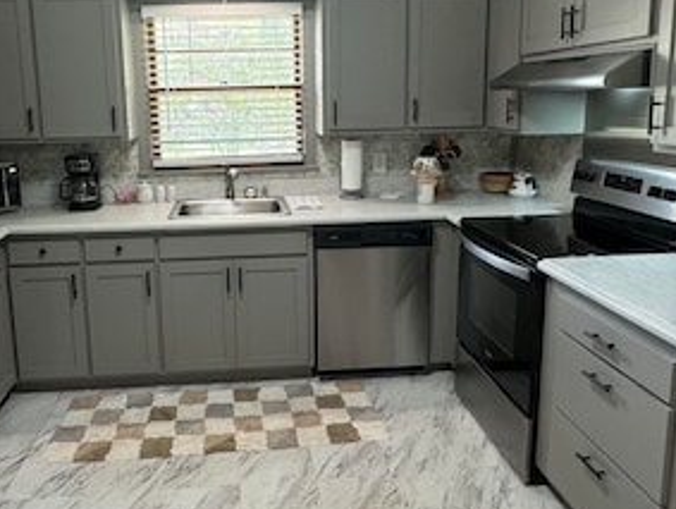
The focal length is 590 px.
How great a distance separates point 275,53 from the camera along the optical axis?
3585 mm

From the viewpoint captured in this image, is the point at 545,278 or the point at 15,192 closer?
the point at 545,278

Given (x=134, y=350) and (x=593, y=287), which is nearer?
(x=593, y=287)

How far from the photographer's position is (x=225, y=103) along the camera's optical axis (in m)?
3.59

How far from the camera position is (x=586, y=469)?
2157mm

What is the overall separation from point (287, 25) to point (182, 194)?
4.10ft

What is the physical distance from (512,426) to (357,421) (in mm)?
738

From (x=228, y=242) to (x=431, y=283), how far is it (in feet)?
3.67

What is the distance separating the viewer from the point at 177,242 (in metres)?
3.03

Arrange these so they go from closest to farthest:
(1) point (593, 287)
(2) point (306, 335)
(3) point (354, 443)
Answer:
(1) point (593, 287) → (3) point (354, 443) → (2) point (306, 335)

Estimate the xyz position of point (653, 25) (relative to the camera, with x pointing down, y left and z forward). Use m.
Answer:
(-0.83, -1.10, 2.14)

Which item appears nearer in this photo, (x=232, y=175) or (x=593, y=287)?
(x=593, y=287)

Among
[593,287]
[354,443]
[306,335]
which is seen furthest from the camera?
[306,335]

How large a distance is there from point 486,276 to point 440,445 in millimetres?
789

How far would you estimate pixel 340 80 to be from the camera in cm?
333

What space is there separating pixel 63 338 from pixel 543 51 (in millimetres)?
2836

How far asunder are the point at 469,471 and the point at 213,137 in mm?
2344

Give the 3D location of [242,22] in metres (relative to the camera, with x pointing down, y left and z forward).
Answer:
(-1.45, 0.61, 3.49)

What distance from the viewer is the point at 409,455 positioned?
272cm

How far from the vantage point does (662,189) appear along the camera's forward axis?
8.00ft

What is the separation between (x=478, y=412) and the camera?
9.63 feet

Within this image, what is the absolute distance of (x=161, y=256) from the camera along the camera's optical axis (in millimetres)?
3033

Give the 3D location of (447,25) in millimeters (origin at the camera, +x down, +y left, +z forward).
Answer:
(-1342, -612, 3371)
